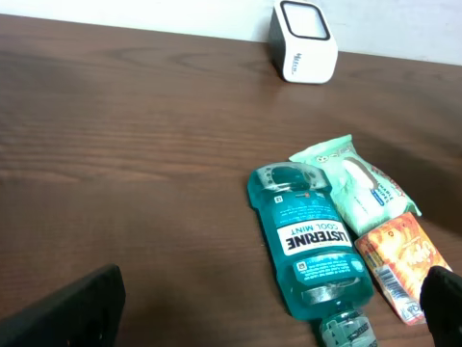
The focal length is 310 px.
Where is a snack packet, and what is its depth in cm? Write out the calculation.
Position in the image: (399, 253)
Edges: (381, 287), (436, 249)
Size in pixels = √((436 − 381)² + (287 − 249)²) = 67 px
Real size ≈ 5.3 cm
Distance from the camera = focal length × real size ÷ size in pixels = 310 × 5.3 ÷ 67 = 24.5 cm
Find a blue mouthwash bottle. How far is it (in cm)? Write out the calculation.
Position in the image: (322, 275)
Edges: (276, 273), (350, 242)
Size in pixels = √((350 − 276)² + (273 − 242)²) = 80 px
Real size ≈ 6.0 cm
Distance from the camera = focal length × real size ÷ size in pixels = 310 × 6.0 ÷ 80 = 23.2 cm
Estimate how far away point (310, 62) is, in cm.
47.0
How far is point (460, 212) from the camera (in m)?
0.351
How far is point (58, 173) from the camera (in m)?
0.272
